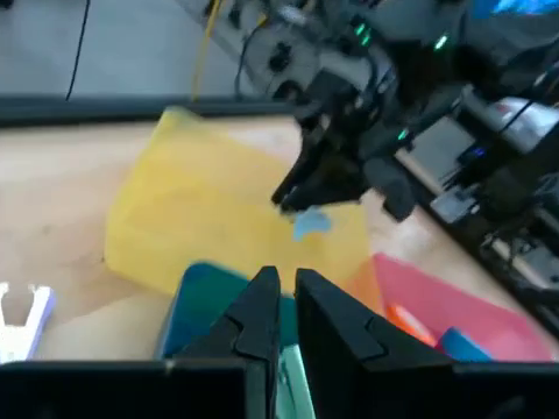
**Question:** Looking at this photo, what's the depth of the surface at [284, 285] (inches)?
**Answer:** Approx. 15.9 inches

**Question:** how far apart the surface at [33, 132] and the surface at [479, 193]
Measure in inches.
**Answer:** Approx. 27.4 inches

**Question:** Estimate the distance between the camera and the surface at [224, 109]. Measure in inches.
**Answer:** Approx. 22.3 inches

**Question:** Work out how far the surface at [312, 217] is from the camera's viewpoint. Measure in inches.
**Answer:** Approx. 16.7 inches

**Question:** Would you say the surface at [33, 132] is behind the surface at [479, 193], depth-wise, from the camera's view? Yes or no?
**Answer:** No

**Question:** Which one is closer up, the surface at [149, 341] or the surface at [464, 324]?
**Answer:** The surface at [149, 341]

